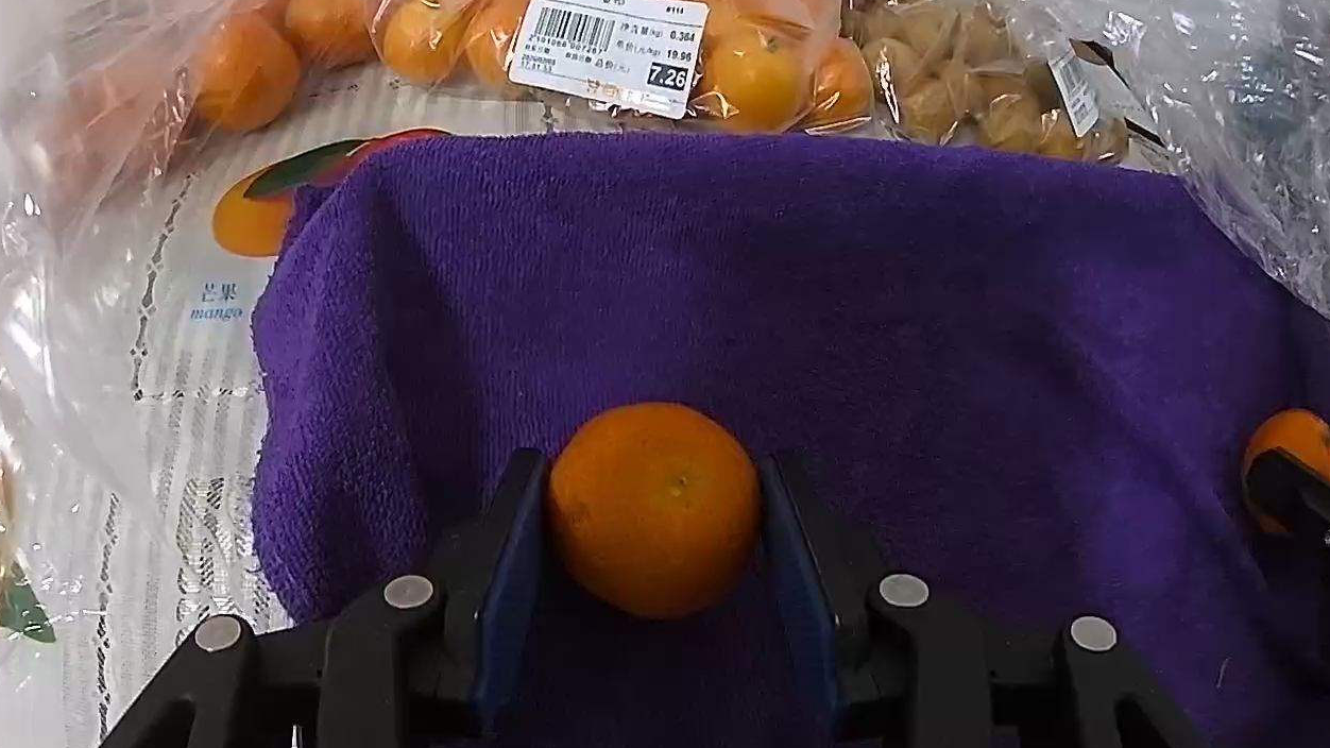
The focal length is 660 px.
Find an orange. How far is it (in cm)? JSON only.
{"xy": [650, 491], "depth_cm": 10.3}
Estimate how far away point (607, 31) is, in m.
0.19
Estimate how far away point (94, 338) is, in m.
0.14
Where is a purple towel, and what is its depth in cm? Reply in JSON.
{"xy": [1027, 367], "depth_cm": 16.3}
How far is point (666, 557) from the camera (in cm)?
10.0
